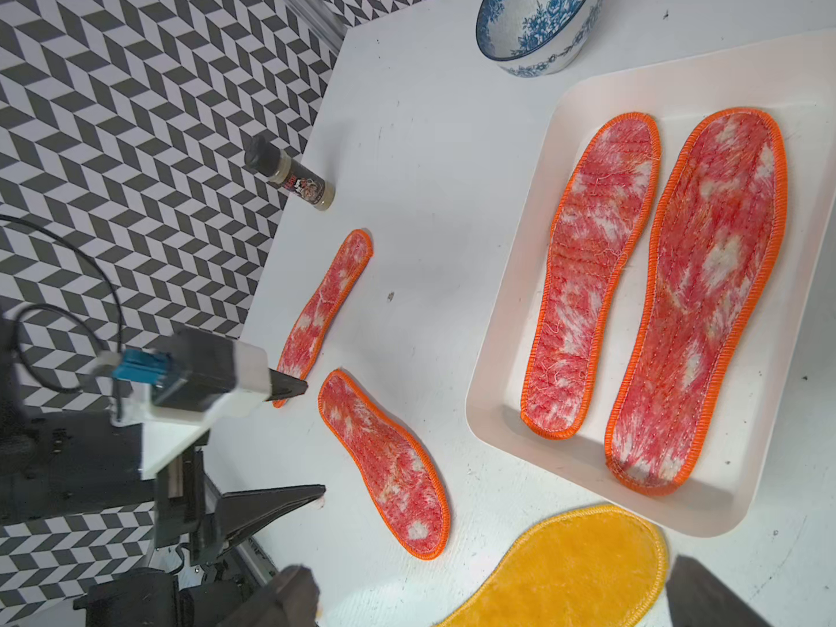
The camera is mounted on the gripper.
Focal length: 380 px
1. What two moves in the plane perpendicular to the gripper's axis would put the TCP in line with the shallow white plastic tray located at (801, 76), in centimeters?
Right: 20.4 cm and up: 12.5 cm
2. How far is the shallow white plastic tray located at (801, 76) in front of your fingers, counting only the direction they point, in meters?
0.221 m
